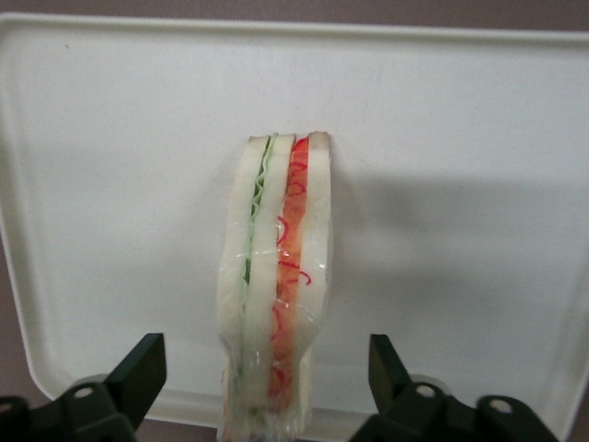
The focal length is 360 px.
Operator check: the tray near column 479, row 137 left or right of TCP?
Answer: right
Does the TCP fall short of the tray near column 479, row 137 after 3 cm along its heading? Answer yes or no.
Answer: yes
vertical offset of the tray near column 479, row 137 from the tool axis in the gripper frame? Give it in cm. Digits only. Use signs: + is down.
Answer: -9.4
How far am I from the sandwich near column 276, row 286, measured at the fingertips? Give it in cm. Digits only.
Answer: 3.4
